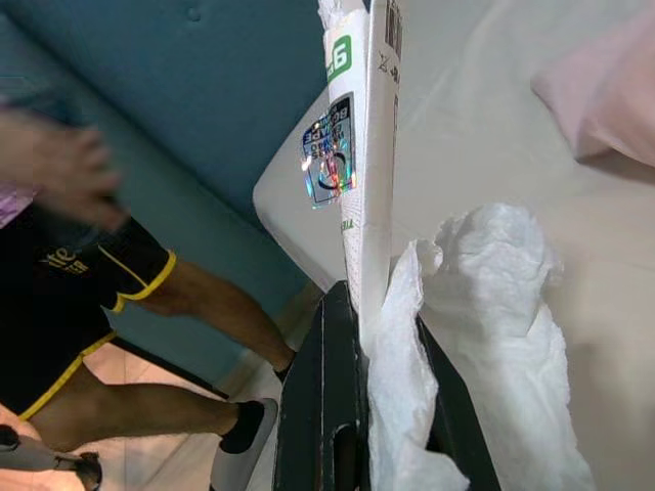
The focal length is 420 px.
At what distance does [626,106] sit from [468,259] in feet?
0.752

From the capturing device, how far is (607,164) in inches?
12.77

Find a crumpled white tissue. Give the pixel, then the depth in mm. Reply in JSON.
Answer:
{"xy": [481, 307], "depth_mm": 124}

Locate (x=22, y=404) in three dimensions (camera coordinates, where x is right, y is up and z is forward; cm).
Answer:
(-49.0, -26.7, 66.2)

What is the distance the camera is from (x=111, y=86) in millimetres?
861

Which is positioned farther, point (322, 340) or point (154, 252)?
point (154, 252)

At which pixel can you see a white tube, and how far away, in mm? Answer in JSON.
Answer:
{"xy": [364, 153], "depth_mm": 95}

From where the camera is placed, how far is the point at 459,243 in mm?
132

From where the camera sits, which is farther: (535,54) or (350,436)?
(535,54)

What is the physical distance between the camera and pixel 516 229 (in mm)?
134

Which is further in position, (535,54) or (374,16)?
(535,54)

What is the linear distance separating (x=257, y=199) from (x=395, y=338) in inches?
33.61

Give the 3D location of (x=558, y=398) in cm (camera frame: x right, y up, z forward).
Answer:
(6.0, -4.2, 10.7)

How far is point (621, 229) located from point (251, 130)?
0.786m

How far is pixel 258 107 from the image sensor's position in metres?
0.923

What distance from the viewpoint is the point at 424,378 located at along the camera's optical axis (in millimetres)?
68

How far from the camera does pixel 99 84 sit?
2.818 feet

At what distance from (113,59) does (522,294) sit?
0.968m

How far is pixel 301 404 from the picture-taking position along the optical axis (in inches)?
2.73
